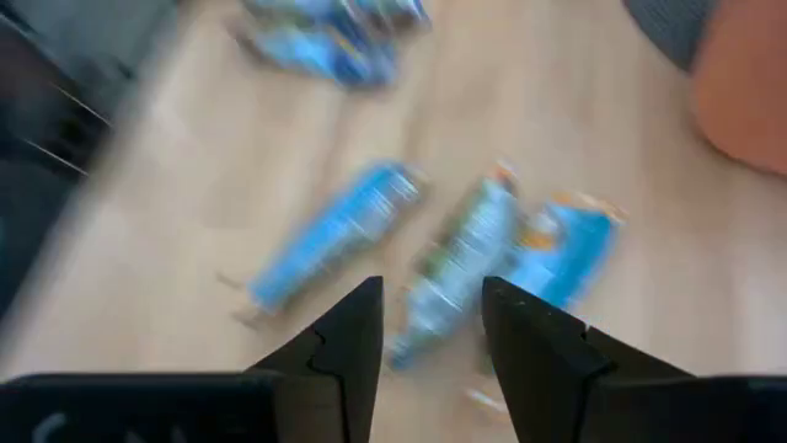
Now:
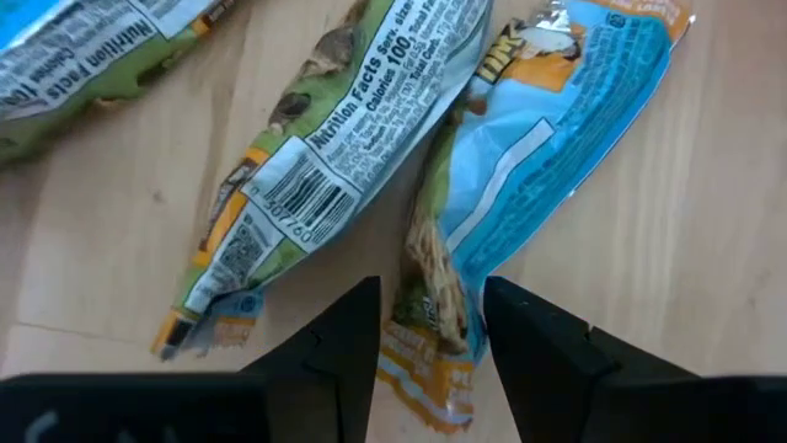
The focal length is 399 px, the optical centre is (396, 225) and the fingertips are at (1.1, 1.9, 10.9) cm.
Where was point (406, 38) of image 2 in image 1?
[471, 234]
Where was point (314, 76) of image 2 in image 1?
[430, 250]
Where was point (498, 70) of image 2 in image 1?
[520, 244]
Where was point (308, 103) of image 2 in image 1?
[430, 264]
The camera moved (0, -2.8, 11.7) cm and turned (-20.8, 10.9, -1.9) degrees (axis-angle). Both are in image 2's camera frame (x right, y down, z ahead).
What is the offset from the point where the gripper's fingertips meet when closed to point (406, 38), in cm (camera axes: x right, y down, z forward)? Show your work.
Match in image 1: (471, 234)
Lens distortion: small
With the camera's turn undone = (471, 234) rotated by (20.8, -10.9, 1.9) degrees = (398, 86)
Shift in y = 86 - 38 = 48 px
Pixels from centre = 86 - 225 = -139 px
Depth = (focal length * move down - pixels from centre * move ahead) / shift = (399 * (-2.8) - (-139) * 11.7) / 48 = (-1117.2 - (-1626.3)) / 48 = 509.1 / 48 = 10.6 cm
Right of the camera = (x - centre x) * depth / focal length = (406 - 396) * 10.6 / 399 = 0.3 cm
Down from the camera = (y - centre y) * depth / focal length = (38 - 225) * 10.6 / 399 = -5.0 cm
From the fingertips = (right, down, depth) - fingertips = (0.3, -5.0, 10.6) - (1.1, 1.9, 10.9) = (-0.8, -6.9, -0.3) cm
Would the fingertips close on that exact spot? no
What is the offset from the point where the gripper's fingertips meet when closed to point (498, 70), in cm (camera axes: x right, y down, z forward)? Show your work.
Match in image 1: (520, 244)
Lens distortion: small
With the camera's turn undone = (520, 244) rotated by (20.8, -10.9, 1.9) degrees = (445, 100)
Shift in x = 445 - 498 = -53 px
Pixels from centre = 445 - 396 = 49 px
Depth = (focal length * move right - pixels from centre * move ahead) / shift = (399 * 0 - 49 * 11.7) / (-53) = (0 - 573.3) / (-53) = -573.3 / (-53) = 10.8 cm
Right of the camera = (x - centre x) * depth / focal length = (498 - 396) * 10.8 / 399 = 2.8 cm
Down from the camera = (y - centre y) * depth / focal length = (70 - 225) * 10.8 / 399 = -4.2 cm
From the fingertips = (right, down, depth) - fingertips = (2.8, -4.2, 10.8) - (1.1, 1.9, 10.9) = (1.7, -6.1, -0.1) cm
Would the fingertips close on that exact spot? no
